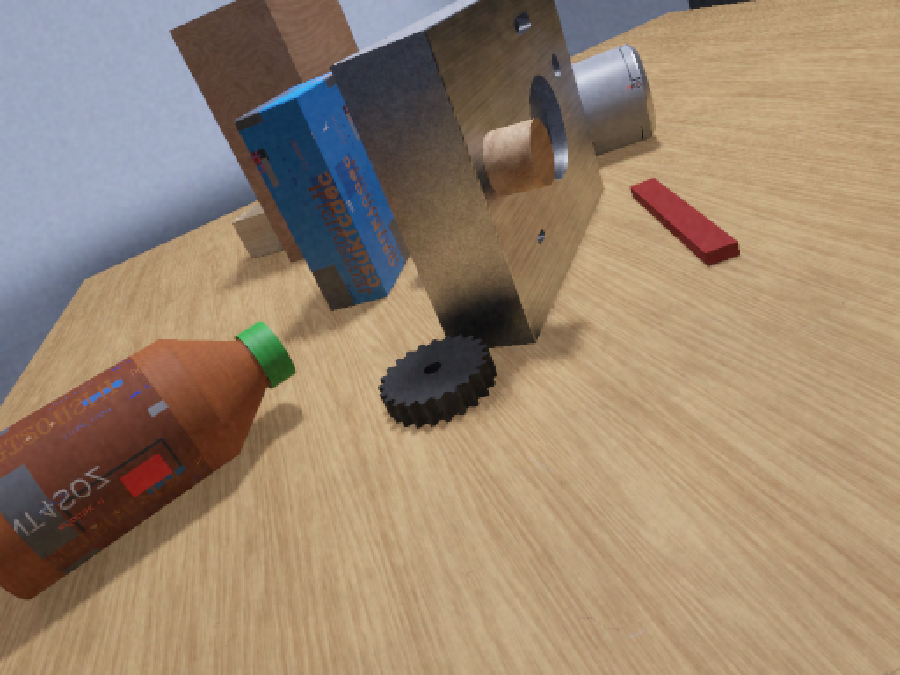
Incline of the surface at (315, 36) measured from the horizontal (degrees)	90 degrees
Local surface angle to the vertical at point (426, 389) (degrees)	89 degrees
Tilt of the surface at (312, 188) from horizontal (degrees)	90 degrees
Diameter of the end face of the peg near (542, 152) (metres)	0.027 metres
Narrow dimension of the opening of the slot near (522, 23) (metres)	0.008 metres
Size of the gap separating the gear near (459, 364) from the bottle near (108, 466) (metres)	0.044 metres
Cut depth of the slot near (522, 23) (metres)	0.006 metres
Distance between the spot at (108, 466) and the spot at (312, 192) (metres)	0.185 metres
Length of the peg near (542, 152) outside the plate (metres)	0.020 metres
